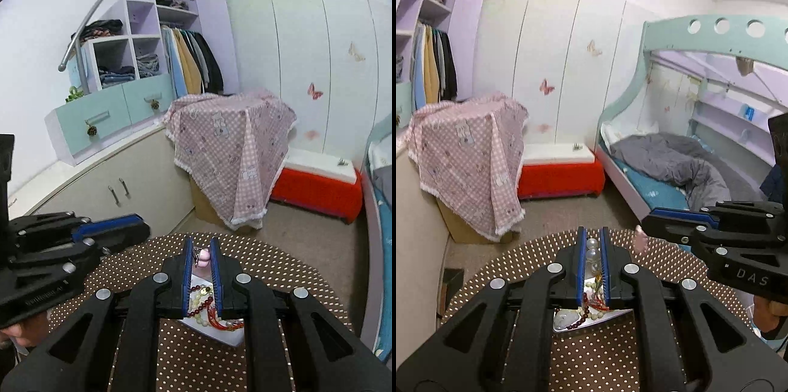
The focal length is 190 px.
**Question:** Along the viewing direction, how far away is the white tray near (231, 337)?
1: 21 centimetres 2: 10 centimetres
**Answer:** 1: 21 centimetres

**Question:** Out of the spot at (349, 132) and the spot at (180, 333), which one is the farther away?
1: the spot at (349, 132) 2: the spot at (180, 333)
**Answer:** 1: the spot at (349, 132)

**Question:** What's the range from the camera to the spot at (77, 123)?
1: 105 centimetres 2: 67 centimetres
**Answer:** 2: 67 centimetres

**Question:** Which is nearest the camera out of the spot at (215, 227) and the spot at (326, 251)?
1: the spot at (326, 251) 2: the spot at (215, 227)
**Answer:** 1: the spot at (326, 251)

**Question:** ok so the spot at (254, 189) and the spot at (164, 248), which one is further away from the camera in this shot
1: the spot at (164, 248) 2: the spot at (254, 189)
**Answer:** 2: the spot at (254, 189)

